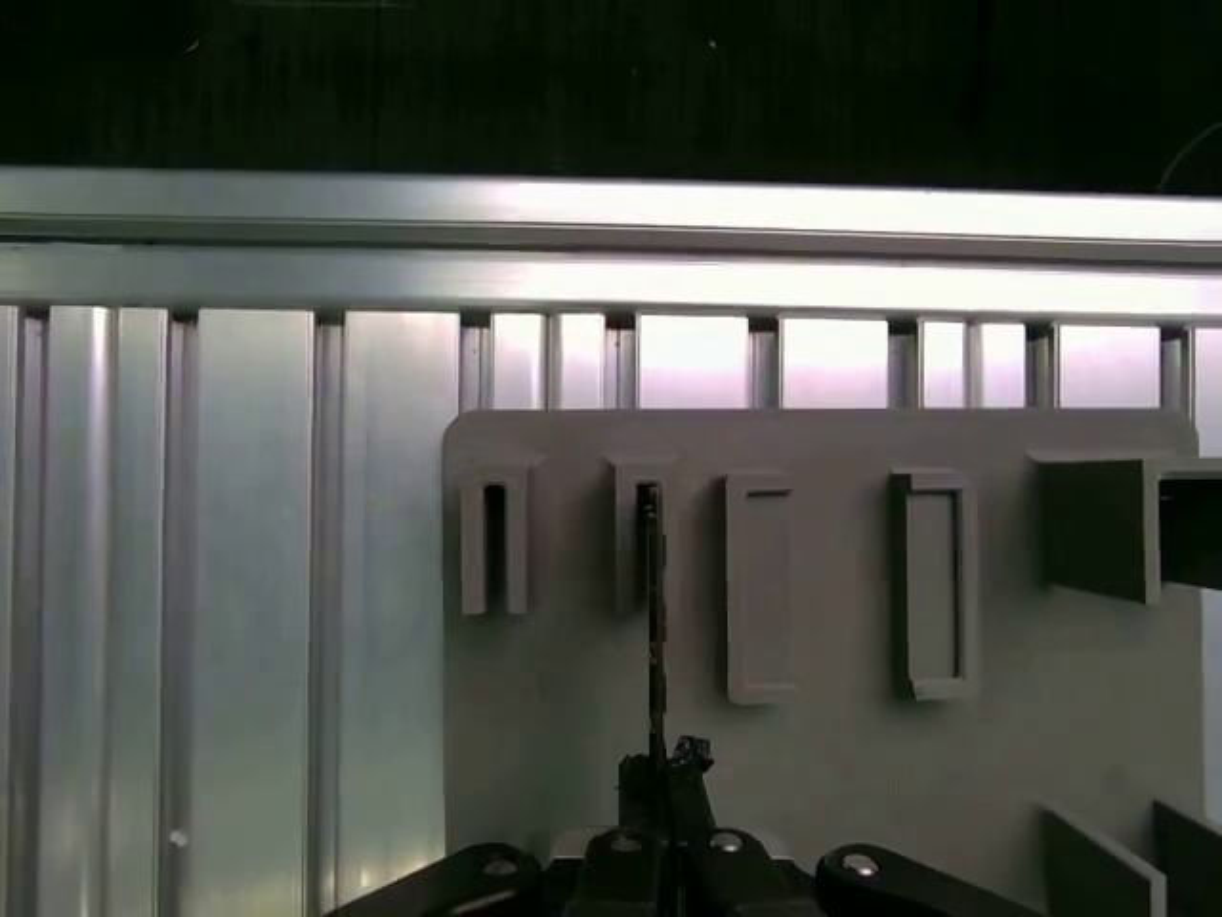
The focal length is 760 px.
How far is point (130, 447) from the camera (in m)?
0.202
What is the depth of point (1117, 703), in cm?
20.6
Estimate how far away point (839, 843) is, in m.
0.203
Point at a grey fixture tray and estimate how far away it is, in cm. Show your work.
Position in the image: (892, 677)
Opposite edges: (445, 661), (1200, 661)
Span in pixels = 1200 - 445 = 755 px
Real span: about 20.7 cm
Depth = focal length * real span / span in pixels = 760 * 20.7 / 755 = 20.8 cm
